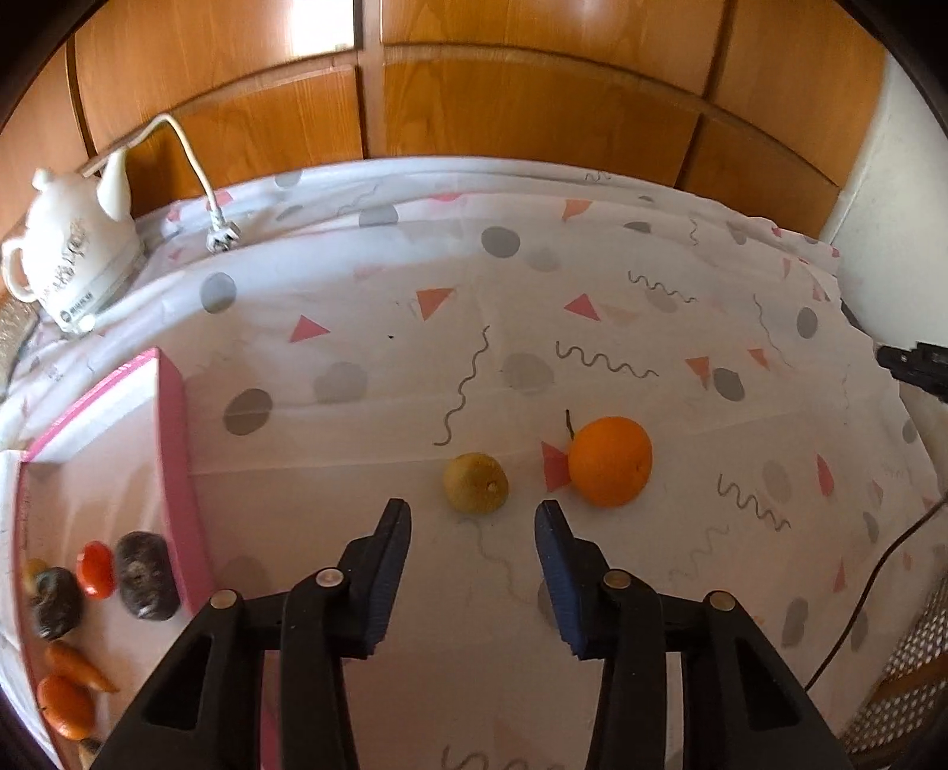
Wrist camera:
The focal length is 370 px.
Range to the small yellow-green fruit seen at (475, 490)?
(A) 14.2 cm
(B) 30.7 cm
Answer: A
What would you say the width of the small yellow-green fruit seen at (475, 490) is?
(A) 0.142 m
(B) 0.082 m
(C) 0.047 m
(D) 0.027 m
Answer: D
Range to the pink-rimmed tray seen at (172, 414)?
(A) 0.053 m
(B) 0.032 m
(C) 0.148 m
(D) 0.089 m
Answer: C
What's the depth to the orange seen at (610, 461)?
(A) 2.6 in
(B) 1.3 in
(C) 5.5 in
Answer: C
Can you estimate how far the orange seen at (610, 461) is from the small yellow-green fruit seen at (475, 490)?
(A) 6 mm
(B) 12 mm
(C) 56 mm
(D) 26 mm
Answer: C
